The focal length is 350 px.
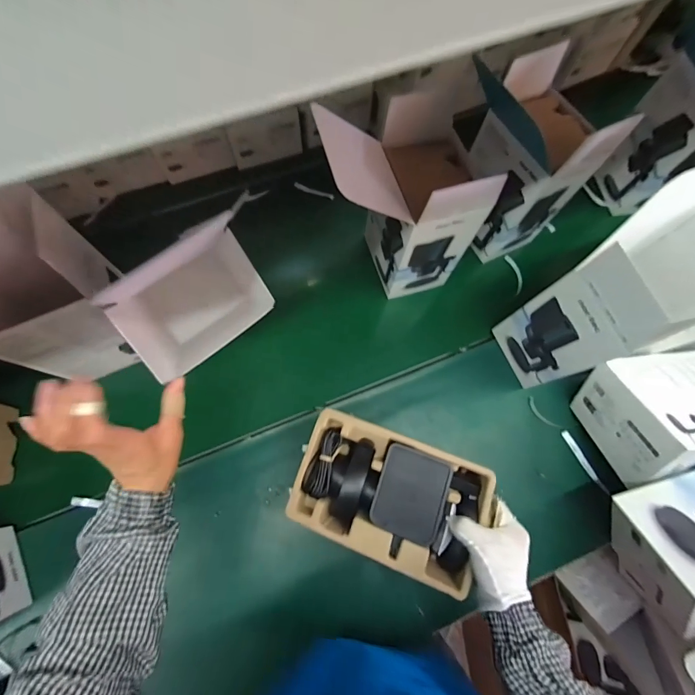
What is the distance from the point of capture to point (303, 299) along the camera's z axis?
0.953 metres

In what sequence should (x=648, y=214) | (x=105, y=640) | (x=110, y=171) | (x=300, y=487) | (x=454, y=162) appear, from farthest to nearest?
1. (x=110, y=171)
2. (x=454, y=162)
3. (x=300, y=487)
4. (x=648, y=214)
5. (x=105, y=640)

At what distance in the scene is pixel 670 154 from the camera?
0.646 m

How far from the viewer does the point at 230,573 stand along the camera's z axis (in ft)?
1.834

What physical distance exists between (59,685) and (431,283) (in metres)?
0.675

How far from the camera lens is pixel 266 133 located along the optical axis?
706 millimetres

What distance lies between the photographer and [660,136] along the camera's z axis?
659 mm

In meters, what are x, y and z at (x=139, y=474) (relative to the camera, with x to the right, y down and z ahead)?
(-0.188, 0.113, 0.313)

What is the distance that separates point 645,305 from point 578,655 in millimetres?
724

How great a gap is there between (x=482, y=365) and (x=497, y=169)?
13.12 inches

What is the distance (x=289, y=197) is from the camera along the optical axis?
0.826m

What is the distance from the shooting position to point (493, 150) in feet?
1.878

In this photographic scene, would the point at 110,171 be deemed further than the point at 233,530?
Yes

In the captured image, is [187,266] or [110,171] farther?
[110,171]

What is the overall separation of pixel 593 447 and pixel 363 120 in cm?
74.8

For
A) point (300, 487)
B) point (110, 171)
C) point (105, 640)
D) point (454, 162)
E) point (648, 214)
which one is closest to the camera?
point (105, 640)

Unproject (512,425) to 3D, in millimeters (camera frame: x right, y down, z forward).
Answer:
(279, 130, 637)

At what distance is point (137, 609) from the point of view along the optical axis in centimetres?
31.4

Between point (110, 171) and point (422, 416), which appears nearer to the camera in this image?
point (422, 416)

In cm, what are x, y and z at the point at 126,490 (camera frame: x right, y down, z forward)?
(-20.7, 13.2, 32.5)

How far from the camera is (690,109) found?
1.981ft

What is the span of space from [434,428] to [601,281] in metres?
0.323

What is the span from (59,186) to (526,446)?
0.970m
